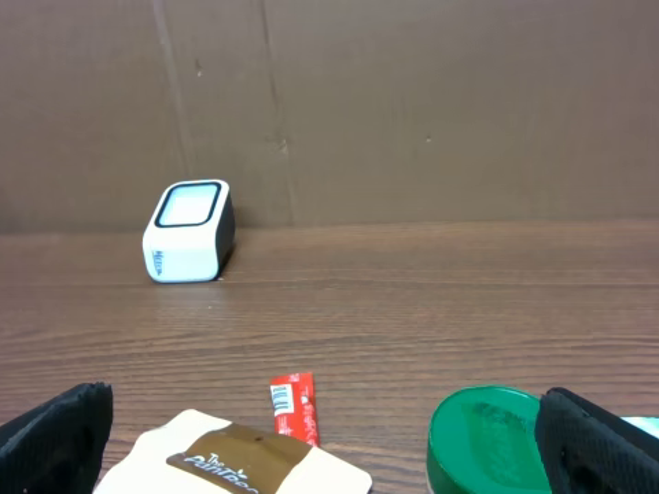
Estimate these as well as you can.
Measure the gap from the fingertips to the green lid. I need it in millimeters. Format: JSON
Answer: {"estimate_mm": 129}
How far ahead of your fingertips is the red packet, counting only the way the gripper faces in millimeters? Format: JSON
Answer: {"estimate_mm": 199}
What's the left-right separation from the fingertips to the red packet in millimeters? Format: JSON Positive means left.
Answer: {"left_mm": 28}
